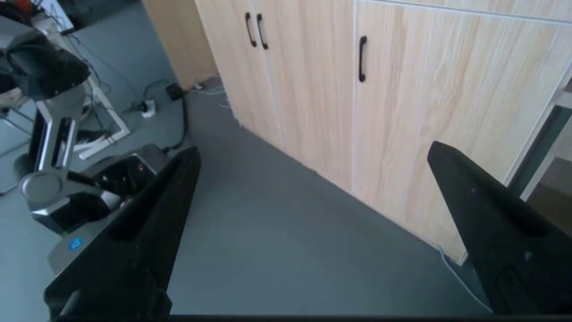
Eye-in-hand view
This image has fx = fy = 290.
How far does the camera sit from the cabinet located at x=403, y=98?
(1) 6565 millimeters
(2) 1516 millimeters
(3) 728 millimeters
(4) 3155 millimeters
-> (3)
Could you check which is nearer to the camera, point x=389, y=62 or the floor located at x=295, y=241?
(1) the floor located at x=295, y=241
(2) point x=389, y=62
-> (2)
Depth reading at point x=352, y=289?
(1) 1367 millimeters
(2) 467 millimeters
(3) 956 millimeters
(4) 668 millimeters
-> (3)
